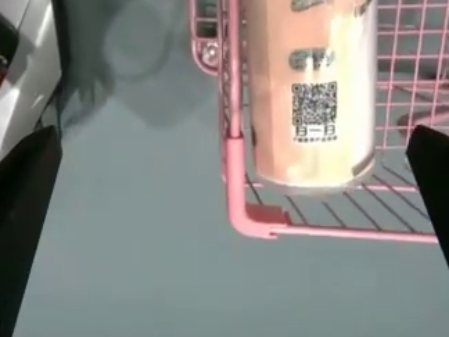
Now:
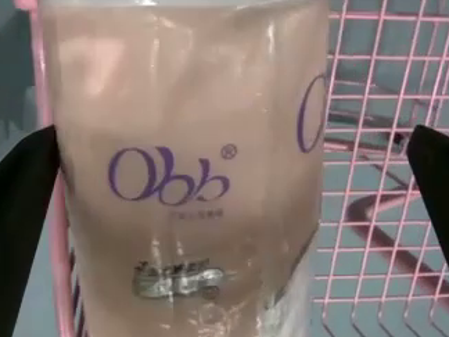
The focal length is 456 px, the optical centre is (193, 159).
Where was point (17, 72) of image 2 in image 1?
[101, 44]
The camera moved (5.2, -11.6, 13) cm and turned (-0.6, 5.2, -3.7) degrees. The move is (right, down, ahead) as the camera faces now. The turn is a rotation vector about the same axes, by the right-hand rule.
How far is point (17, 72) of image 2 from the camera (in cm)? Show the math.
In image 1: (101, 44)
Lens distortion: small
Without the rotation = (101, 44) rotated by (0.6, -5.2, 3.7) degrees = (65, 29)
Disparity in x = 65 - 17 = 48 px
Pixels from centre = 65 - 193 = -128 px
Depth = (focal length × move right - pixels from centre × move ahead) / disparity = (456 × 5.2 - (-128) × 13) / 48 = (2371.2 - (-1664)) / 48 = 4035.2 / 48 = 84.1 cm
